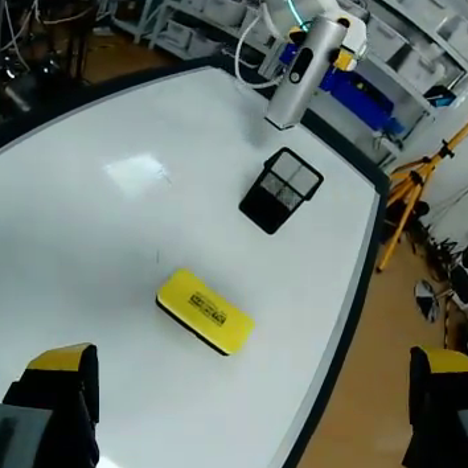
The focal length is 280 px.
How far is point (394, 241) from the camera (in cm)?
168.0
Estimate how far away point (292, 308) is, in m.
0.38
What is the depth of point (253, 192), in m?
0.41
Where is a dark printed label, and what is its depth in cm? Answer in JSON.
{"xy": [206, 300], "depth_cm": 30.0}
